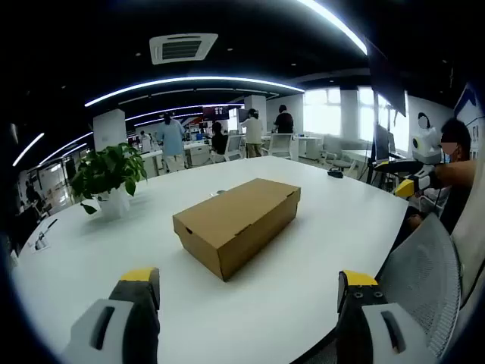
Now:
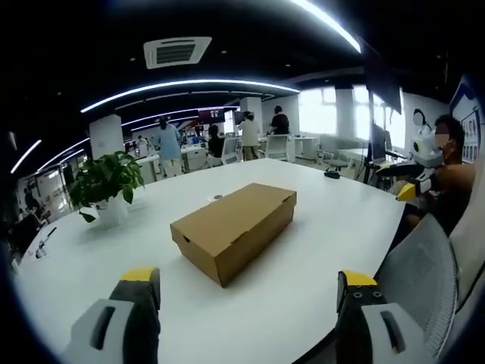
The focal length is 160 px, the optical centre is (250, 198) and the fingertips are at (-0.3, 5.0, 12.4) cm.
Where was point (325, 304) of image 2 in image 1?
[326, 303]
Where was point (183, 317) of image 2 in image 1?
[183, 311]
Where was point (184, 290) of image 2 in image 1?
[185, 283]
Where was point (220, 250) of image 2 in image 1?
[224, 242]
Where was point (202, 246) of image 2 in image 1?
[205, 238]
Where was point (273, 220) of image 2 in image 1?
[277, 215]
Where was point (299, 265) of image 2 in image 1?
[301, 261]
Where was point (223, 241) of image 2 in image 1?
[226, 234]
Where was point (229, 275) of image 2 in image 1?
[231, 269]
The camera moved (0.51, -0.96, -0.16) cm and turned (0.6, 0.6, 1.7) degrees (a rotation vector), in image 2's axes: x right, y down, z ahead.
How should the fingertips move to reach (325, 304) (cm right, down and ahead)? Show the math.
Match in image 1: (326, 303)
Lens distortion: too large to triangulate
Estimated depth: about 20.8 cm
Right of the camera: about 12.9 cm
Down from the camera: about 18.3 cm
Offset = (right, down, depth) - fingertips = (12.9, 18.3, 20.8) - (-0.3, 5.0, 12.4) = (13.2, 13.3, 8.4) cm
Is that point where the fingertips would close? no
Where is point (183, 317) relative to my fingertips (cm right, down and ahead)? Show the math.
Match in image 1: (183, 311)
Lens distortion: too large to triangulate
Estimated depth: about 20.0 cm
Right of the camera: about -11.6 cm
Down from the camera: about 20.5 cm
Offset = (right, down, depth) - fingertips = (-11.6, 20.5, 20.0) - (-0.3, 5.0, 12.4) = (-11.3, 15.5, 7.6) cm
Is that point where the fingertips would close? no
